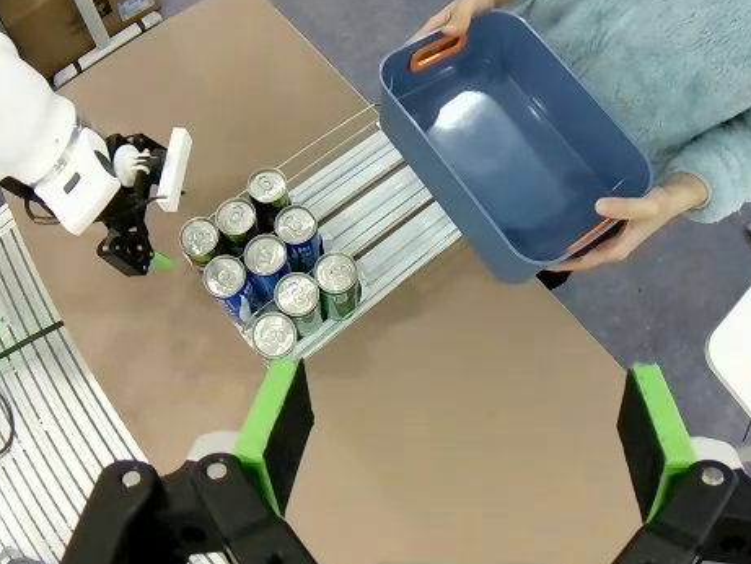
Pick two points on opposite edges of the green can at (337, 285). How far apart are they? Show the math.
Physical span ≈ 4.8 cm
Opposite edges: (319, 290), (359, 280)
Span in the image = sqrt((359 - 319)^2 + (290 - 280)^2) = 41 px
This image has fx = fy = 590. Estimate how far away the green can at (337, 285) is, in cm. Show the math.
Depth = focal length * physical span / span in the image = 590 * 4.8 / 41 = 69.1 cm
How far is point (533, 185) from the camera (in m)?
0.693
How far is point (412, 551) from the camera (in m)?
0.671
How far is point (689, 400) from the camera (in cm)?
173.0
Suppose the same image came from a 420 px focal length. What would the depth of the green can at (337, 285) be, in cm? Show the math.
Depth = focal length * physical span / span in the image = 420 * 4.8 / 41 = 49.2 cm
